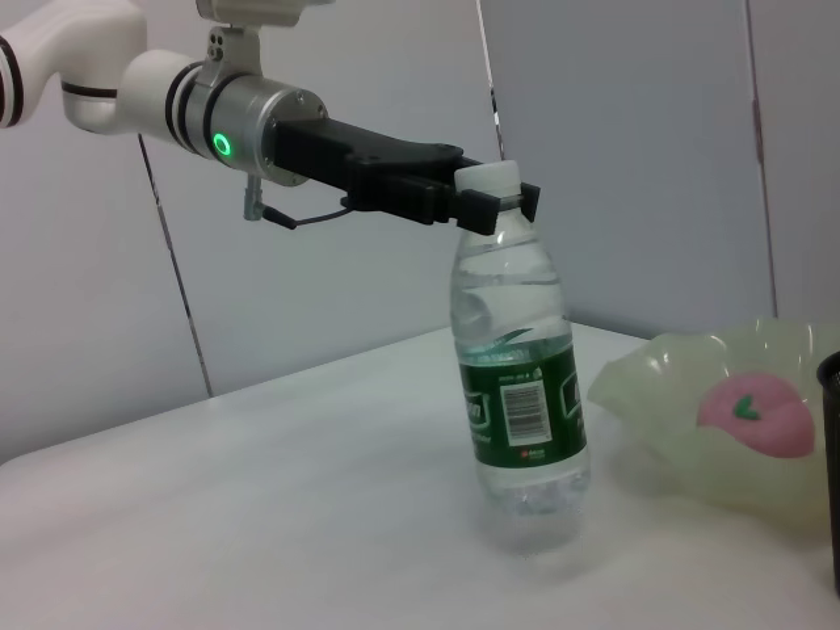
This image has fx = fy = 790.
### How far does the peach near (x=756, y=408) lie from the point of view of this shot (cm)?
That's 46.4 centimeters.

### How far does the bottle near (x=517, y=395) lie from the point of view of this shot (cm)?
That's 39.8 centimeters.

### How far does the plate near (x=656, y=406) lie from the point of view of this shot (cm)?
That's 53.4 centimeters.

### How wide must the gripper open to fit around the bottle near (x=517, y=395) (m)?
roughly 0.057 meters

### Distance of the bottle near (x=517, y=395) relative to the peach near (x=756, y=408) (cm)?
I get 16.1 centimeters.

